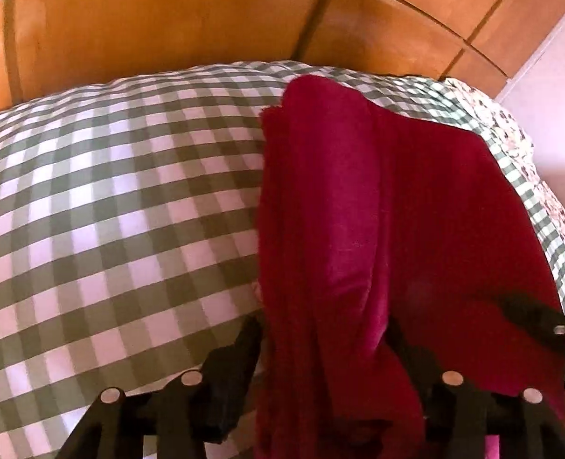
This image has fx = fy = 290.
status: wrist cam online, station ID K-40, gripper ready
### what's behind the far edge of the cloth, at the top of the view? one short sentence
There is a brown, wood-like panelled surface behind it.

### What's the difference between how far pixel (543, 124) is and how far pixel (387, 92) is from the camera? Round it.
Just about 24cm.

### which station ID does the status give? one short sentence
The station ID is K-40.

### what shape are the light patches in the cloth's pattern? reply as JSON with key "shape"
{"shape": "square"}

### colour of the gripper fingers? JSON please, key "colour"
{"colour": "black"}

